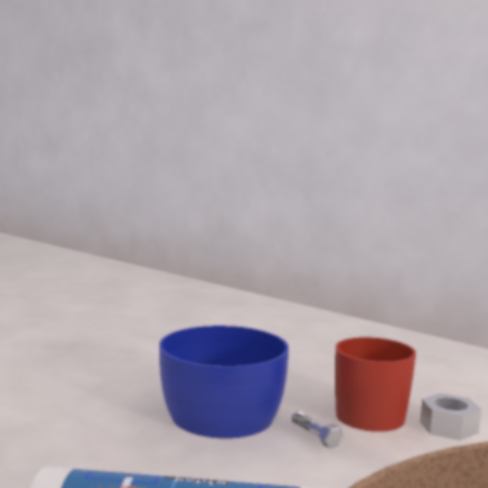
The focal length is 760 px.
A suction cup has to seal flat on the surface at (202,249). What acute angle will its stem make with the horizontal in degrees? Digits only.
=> 0
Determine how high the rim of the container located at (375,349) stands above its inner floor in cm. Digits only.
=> 5.6
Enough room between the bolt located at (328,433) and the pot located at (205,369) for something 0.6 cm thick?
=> Yes
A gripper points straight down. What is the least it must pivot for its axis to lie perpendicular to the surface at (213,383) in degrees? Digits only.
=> 88
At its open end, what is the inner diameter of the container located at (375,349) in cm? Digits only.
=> 5.8
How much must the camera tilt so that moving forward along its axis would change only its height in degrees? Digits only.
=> 79
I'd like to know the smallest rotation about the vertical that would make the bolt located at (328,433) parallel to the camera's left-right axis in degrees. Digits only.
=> 53
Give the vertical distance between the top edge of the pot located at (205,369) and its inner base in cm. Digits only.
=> 5.4
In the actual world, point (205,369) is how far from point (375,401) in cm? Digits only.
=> 13.6
